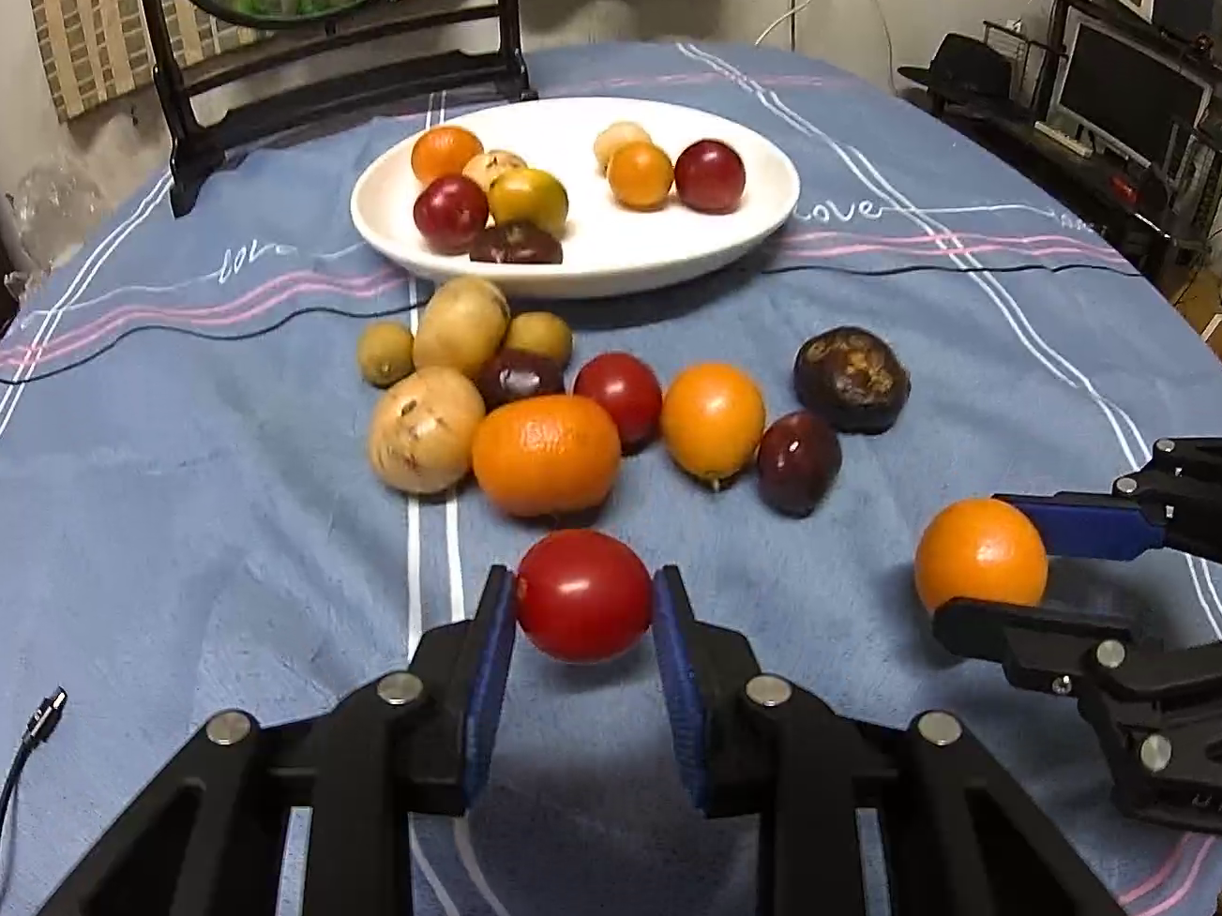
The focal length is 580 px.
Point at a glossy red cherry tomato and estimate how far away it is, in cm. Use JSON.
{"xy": [583, 590], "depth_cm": 11.3}
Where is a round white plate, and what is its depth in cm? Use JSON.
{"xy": [605, 238], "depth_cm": 29.1}
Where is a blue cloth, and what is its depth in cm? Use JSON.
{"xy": [157, 526], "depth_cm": 18.0}
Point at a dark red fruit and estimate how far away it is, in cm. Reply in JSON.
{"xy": [709, 171], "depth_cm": 28.6}
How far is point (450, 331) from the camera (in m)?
0.204
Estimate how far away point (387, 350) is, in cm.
21.8
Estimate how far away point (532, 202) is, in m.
0.266
